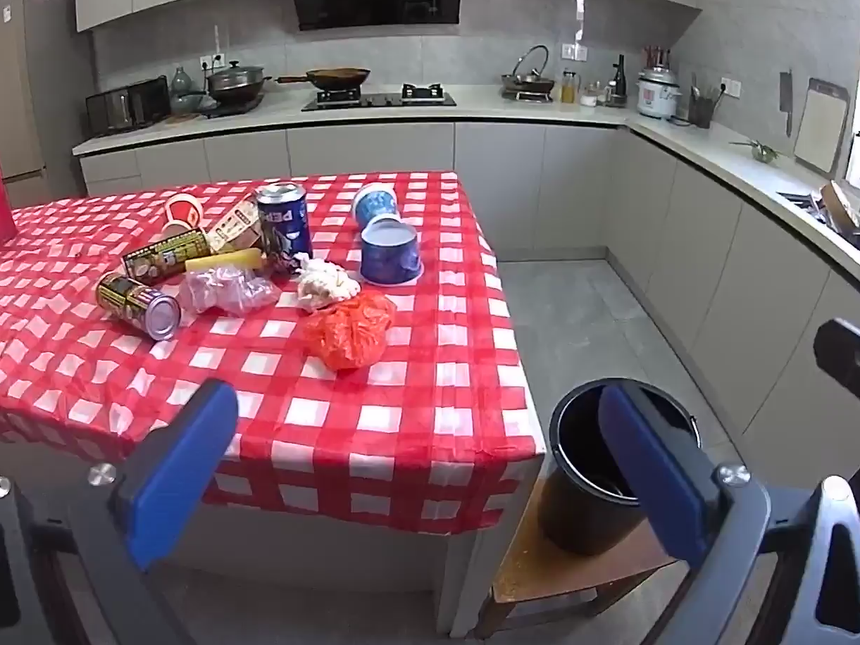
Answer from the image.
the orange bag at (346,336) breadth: 8.6 cm
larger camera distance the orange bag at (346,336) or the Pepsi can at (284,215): the Pepsi can
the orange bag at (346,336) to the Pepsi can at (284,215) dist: 20.1 cm
